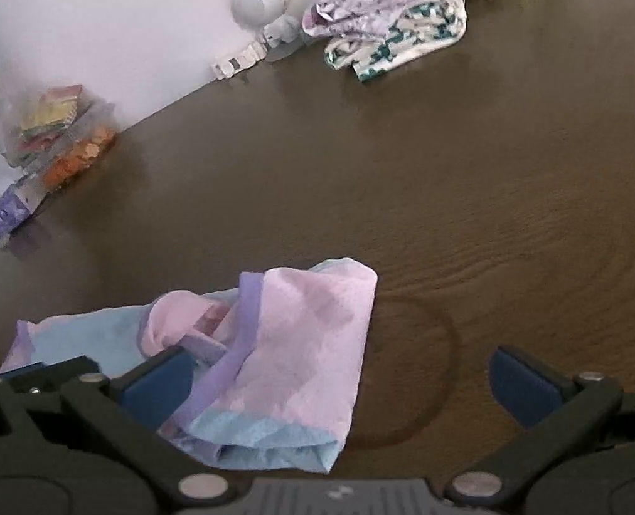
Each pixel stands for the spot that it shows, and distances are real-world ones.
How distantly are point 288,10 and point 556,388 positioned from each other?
2.238ft

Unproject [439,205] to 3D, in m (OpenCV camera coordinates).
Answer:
(0.067, -0.028, 0.253)

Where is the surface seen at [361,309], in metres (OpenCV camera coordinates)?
(0.020, 0.024, 0.216)

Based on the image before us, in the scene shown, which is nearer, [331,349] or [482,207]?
[331,349]

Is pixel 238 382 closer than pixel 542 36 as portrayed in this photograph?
Yes

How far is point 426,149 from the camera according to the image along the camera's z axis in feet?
0.97

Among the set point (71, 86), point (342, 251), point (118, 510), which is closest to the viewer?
point (118, 510)

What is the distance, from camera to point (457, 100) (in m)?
0.32

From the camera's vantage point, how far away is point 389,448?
17.0 cm

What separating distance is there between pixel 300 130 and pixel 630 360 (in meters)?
0.34

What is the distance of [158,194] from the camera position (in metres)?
0.50

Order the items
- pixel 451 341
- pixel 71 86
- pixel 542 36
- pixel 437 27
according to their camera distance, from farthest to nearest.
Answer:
pixel 71 86
pixel 437 27
pixel 542 36
pixel 451 341

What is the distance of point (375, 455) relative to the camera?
0.17 metres

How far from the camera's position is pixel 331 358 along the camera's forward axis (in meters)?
0.19

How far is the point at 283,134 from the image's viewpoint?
0.43 m

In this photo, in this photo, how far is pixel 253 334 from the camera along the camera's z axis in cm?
20.9

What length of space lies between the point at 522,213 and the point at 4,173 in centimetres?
106.0

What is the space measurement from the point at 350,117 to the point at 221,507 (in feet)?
1.20

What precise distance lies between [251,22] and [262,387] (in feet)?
1.99

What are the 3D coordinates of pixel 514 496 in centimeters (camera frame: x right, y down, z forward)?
(2.6, 3.3, 5.4)

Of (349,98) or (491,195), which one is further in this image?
(349,98)

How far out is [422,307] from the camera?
21.1 centimetres

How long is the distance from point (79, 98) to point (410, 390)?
920 mm
